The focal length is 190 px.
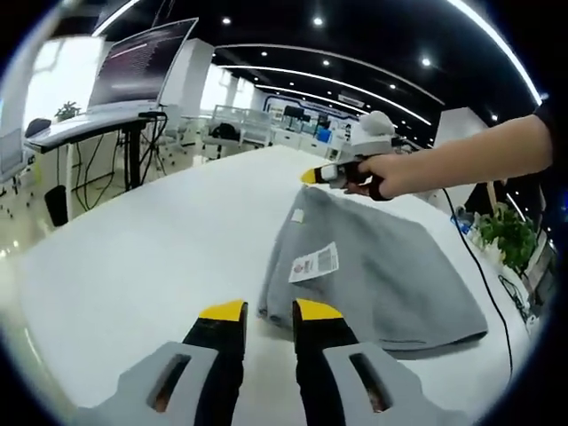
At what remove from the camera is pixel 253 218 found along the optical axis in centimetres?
25.5

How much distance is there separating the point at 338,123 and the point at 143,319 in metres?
6.565

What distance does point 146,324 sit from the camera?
9.3 centimetres

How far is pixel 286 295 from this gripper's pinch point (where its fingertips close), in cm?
3.0

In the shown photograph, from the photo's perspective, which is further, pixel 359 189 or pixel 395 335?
pixel 359 189

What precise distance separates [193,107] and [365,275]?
463.9 cm

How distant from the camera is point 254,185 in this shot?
368 mm

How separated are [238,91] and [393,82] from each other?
15.834 feet

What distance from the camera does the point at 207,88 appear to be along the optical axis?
13.466 feet

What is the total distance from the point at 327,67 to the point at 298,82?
1872 millimetres

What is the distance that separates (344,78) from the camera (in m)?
3.796

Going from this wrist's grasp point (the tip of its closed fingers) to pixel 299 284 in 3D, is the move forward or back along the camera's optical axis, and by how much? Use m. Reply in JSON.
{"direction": "forward", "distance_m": 0.038}

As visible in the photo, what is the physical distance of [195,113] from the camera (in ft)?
12.019

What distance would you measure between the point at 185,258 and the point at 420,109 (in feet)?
19.474

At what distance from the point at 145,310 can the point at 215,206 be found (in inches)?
7.02

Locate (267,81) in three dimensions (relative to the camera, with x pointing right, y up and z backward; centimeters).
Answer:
(-36.9, 467.5, -531.5)

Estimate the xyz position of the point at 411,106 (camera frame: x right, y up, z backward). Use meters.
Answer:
(3.652, 3.015, -3.520)

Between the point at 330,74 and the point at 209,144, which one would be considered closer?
the point at 209,144

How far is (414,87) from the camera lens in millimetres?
2627

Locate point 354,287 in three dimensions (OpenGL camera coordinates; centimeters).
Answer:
(8.1, -7.5, -17.9)

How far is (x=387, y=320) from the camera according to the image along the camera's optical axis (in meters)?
0.143

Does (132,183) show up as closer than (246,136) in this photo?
Yes

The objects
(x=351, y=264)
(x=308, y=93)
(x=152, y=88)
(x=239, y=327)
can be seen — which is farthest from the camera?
(x=308, y=93)

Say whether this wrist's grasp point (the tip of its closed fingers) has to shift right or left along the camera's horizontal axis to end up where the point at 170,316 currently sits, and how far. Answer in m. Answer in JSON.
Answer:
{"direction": "left", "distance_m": 0.076}

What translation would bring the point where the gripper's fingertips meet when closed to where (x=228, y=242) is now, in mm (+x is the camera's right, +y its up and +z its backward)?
(-52, 21, -75)

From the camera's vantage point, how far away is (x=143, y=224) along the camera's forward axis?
0.594 ft

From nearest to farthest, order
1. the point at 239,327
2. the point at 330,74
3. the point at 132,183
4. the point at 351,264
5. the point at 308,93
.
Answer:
the point at 239,327, the point at 351,264, the point at 132,183, the point at 330,74, the point at 308,93
